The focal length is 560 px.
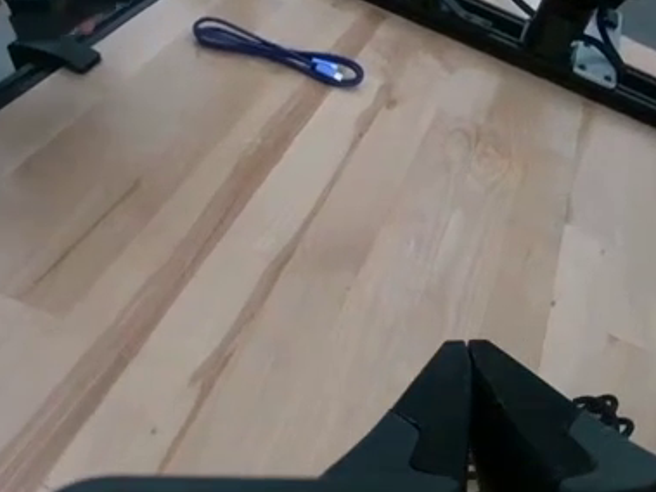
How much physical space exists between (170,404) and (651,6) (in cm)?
343.6

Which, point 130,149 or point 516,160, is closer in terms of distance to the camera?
point 130,149

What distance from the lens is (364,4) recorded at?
2.018 feet

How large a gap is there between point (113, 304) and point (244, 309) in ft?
0.24

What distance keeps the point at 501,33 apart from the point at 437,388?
0.60 meters

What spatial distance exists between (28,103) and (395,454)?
1.484 feet

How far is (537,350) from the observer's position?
0.37m

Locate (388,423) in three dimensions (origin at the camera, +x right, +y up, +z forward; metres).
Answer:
(0.008, -0.023, 0.070)

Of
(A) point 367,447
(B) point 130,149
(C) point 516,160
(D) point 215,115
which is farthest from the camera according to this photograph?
(C) point 516,160

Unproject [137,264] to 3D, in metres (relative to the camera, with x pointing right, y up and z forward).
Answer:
(-0.115, -0.012, 0.365)

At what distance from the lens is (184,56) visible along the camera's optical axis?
1.647 ft

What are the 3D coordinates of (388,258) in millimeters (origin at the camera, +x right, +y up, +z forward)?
(45, -10, 399)

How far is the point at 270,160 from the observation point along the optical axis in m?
0.44

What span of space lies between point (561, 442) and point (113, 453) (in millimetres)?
280

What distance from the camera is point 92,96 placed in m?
0.45

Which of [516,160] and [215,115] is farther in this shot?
[516,160]

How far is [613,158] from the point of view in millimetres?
525

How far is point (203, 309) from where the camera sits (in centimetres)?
35.2

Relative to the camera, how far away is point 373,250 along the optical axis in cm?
40.2

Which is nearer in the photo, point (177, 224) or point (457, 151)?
point (177, 224)

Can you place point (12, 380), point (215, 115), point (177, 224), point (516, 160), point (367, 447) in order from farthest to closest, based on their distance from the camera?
point (516, 160)
point (215, 115)
point (177, 224)
point (12, 380)
point (367, 447)

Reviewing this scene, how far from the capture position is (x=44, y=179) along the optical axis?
1.295 feet

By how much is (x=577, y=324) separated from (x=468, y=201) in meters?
0.13
